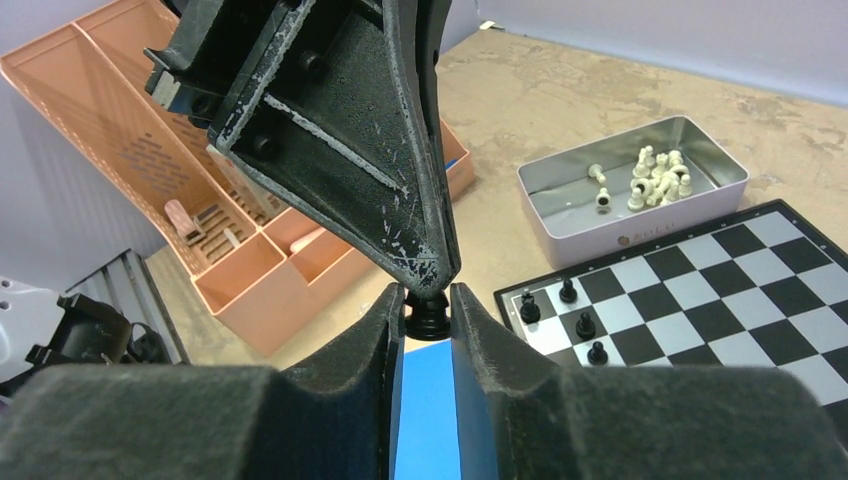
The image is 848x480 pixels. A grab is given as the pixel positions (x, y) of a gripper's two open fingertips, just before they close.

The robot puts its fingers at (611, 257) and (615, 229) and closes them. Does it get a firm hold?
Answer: Yes

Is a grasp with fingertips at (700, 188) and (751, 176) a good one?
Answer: Yes

